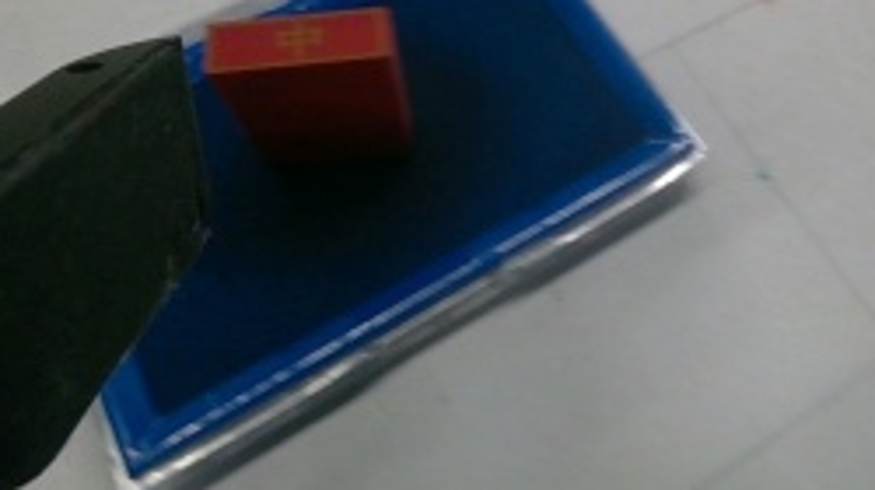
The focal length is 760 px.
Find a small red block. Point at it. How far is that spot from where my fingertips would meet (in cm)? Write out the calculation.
Where the fingertips would meet: pixel (558, 103), depth ≈ 10.8 cm
Small red block: pixel (313, 82), depth ≈ 13.9 cm
Forward = object depth − fingertip depth = 13.9 − 10.8 = 3.1 cm
Right of the fingertips ≈ -4.3 cm
Down from the fingertips ≈ -0.5 cm
Straight-line distance = √(forward² + right² + down²) = √(3.1² + (-4.3)² + (-0.5)²) = 5.3 cm
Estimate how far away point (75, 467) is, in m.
0.153
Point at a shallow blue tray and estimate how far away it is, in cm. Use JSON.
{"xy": [572, 113], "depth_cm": 17.7}
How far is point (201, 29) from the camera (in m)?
0.200
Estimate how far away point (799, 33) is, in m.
0.207
